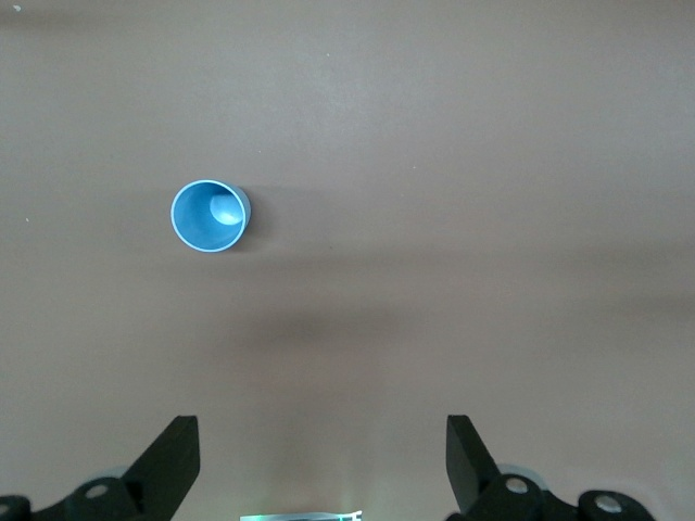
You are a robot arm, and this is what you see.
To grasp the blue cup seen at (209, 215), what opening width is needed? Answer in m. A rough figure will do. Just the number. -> 0.09
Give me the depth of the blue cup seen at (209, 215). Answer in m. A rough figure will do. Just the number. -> 0.54
